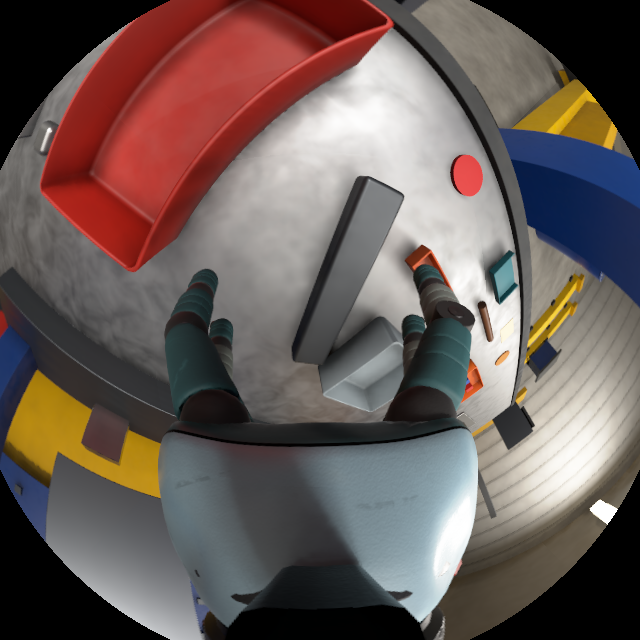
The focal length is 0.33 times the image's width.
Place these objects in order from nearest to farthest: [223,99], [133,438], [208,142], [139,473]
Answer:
[208,142] → [223,99] → [139,473] → [133,438]

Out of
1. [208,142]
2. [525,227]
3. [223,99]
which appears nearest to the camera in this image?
[208,142]

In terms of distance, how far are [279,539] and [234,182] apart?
24.9 cm

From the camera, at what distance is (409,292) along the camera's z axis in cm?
30.1

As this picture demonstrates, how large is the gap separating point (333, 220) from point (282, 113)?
0.445 feet

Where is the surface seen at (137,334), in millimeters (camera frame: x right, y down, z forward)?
(-307, 24, 265)

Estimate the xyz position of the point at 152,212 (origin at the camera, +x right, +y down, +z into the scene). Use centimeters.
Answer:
(-19.0, -12.2, 16.7)

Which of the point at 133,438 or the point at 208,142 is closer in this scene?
the point at 208,142

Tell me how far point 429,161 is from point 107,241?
35.0 centimetres

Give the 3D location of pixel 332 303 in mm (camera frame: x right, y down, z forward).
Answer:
(15, -20, 251)

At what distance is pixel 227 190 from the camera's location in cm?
18.0

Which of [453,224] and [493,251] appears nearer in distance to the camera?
[453,224]

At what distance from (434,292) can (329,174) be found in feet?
0.588

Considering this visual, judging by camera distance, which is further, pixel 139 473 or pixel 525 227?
pixel 139 473

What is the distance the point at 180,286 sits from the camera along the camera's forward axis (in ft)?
0.774

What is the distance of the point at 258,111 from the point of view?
0.311 ft

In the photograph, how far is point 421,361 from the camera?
0.055 metres

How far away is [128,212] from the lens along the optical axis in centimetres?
14.7

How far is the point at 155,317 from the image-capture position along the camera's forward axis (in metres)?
0.255

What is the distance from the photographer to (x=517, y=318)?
0.415 metres

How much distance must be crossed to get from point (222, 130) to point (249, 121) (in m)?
0.032

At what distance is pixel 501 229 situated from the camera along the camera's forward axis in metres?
0.247

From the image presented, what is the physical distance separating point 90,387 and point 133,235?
14.43 inches
